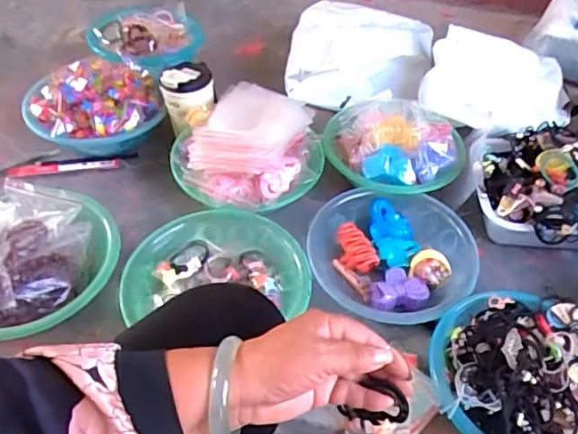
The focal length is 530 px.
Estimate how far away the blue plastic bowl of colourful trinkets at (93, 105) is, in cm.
93.1
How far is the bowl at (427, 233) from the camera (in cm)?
77.4
